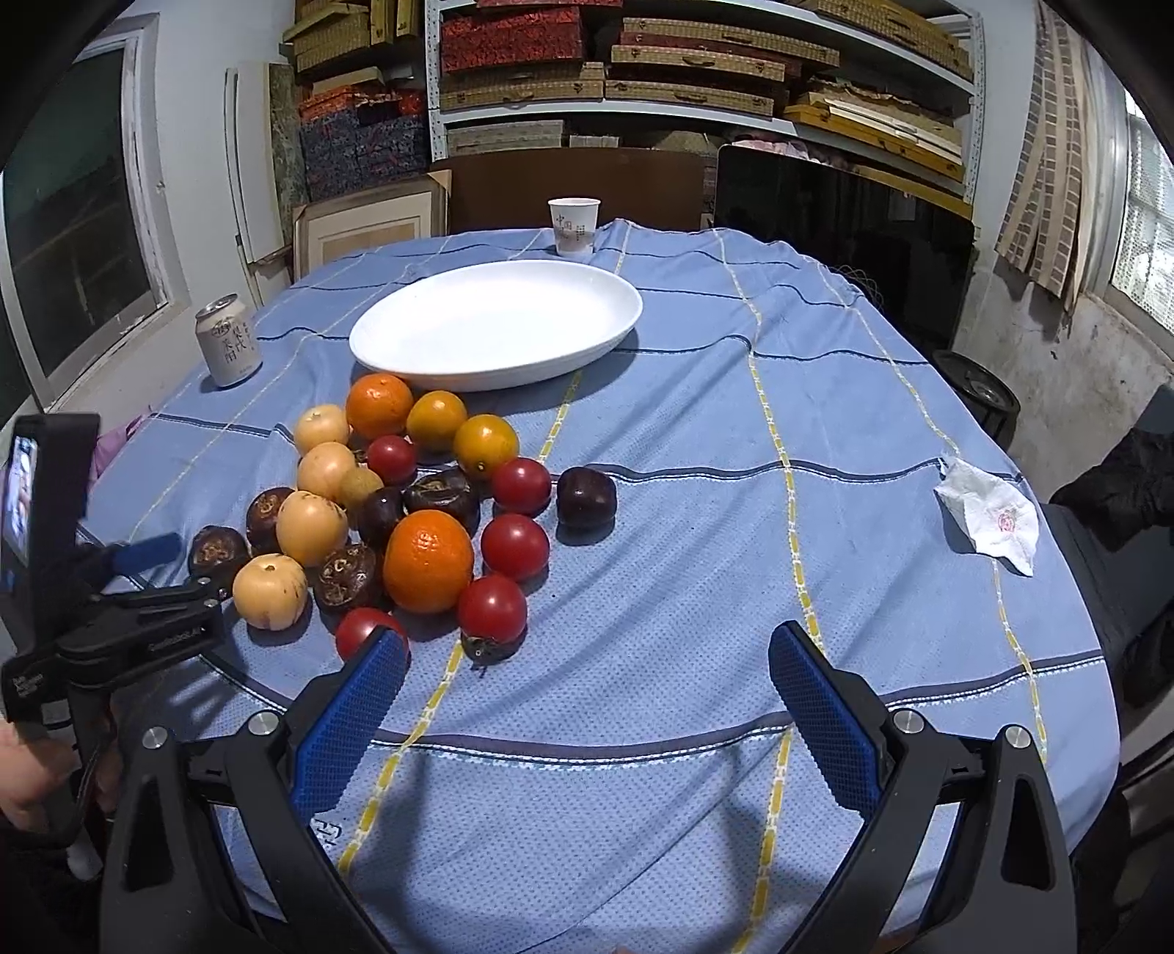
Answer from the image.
### Suppose the tissue gets flicked horizontally so it crosses the whole picture before leaving. Does it go right or left?
left

### Suppose someone insists the red tomato at (491, 607) is not closer to the camera than the paper cup. Are they right or wrong?
wrong

### To touch the red tomato at (491, 607) and then the tissue, should the gripper travel to the left or right?
right

